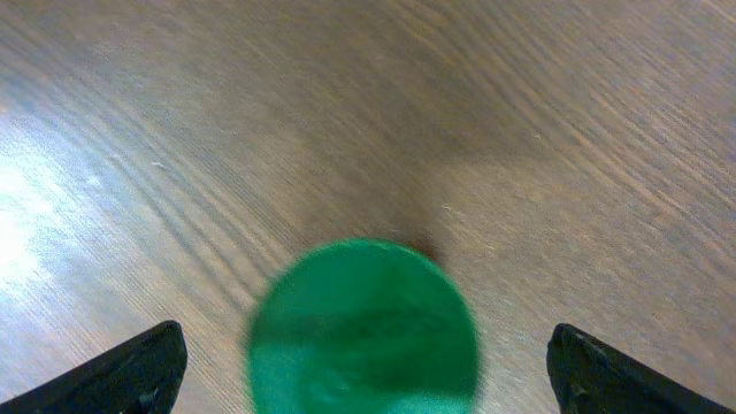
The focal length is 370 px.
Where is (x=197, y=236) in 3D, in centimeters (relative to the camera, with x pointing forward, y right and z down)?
(19.2, -8.6, 1.6)

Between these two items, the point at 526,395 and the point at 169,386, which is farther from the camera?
the point at 526,395

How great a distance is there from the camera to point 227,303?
187mm

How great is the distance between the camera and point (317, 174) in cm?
19.2

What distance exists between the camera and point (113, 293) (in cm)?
19.1

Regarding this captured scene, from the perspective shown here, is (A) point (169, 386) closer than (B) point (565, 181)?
Yes

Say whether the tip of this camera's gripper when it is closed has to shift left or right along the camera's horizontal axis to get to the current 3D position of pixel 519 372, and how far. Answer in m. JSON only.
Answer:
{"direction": "right", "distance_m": 0.074}

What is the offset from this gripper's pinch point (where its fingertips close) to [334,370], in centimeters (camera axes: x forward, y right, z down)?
(2.6, -1.0, 1.9)

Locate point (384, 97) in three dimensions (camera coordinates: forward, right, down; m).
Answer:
(0.194, 0.010, -0.056)

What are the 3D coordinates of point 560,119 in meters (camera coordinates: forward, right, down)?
(0.188, 0.099, -0.044)

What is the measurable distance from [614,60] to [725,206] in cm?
8.9

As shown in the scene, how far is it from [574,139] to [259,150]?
16.1cm

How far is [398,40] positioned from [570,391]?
0.17 metres

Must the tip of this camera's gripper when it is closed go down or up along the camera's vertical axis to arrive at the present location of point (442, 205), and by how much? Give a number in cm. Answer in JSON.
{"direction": "up", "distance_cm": 3.5}

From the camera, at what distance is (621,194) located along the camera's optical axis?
0.18 m

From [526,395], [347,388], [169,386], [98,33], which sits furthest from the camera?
[98,33]

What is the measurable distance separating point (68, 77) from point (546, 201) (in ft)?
0.87

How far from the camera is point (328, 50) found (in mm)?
198

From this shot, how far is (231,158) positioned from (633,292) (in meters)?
0.21

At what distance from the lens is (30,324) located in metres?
0.19

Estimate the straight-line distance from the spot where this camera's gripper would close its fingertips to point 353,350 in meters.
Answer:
0.03

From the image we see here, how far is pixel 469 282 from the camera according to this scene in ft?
0.60

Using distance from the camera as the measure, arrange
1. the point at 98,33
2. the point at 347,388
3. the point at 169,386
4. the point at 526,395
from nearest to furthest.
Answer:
the point at 169,386 → the point at 347,388 → the point at 526,395 → the point at 98,33

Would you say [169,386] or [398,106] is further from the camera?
[398,106]

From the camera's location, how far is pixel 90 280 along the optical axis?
0.19 metres

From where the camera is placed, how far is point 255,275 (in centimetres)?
18.8

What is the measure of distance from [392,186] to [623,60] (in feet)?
0.44
